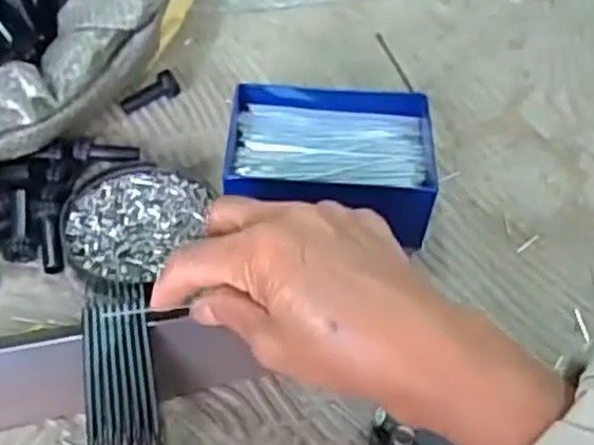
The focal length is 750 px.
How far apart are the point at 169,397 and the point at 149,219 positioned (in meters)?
0.105

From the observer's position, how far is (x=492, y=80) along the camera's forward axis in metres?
0.512

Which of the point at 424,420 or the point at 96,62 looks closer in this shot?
the point at 424,420

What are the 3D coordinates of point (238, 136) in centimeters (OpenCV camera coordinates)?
(-3.2, -4.8, 41.6)

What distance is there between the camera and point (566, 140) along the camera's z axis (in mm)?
476

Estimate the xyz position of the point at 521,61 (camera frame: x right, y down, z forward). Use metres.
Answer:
(0.155, -0.111, 0.527)

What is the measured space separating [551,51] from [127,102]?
298 mm

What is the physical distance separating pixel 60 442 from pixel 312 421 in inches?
4.40

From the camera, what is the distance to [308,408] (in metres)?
0.342

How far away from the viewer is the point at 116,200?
0.407m

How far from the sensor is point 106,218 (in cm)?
39.9

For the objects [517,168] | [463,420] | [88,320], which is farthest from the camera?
[517,168]

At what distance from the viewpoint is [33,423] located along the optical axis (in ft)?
1.086

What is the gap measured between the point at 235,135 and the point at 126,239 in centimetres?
8.4

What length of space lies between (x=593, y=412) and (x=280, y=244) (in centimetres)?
11.9

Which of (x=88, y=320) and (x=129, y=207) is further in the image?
(x=129, y=207)

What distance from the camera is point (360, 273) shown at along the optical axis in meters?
0.274

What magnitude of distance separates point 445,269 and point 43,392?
21.0 centimetres

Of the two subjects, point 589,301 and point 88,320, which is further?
point 589,301

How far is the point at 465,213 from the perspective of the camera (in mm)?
428

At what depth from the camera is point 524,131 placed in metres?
0.479

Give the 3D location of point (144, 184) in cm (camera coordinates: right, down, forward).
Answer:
(-8.6, -2.2, 41.5)

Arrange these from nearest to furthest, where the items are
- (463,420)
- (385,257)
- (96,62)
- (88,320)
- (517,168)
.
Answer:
(463,420), (385,257), (88,320), (96,62), (517,168)
